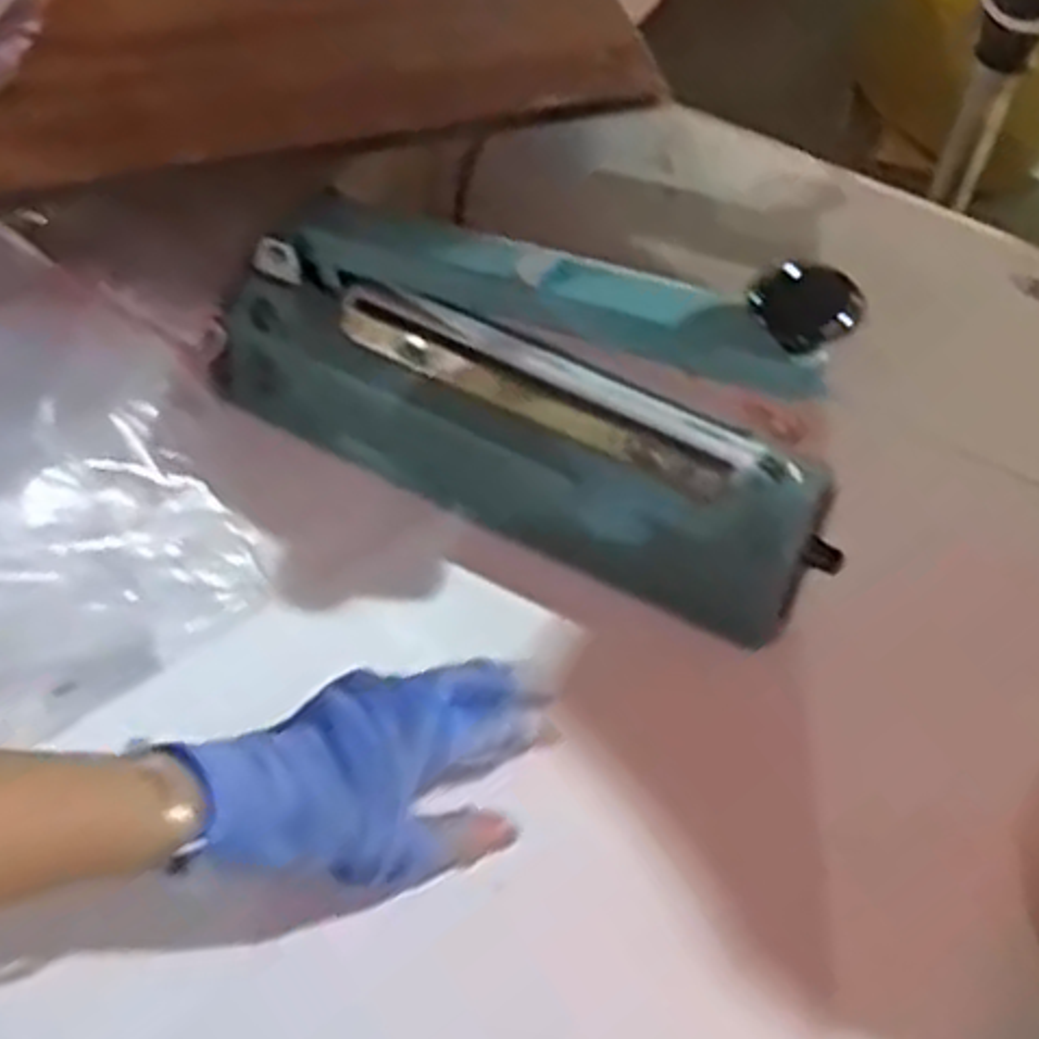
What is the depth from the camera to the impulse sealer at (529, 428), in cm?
62.3
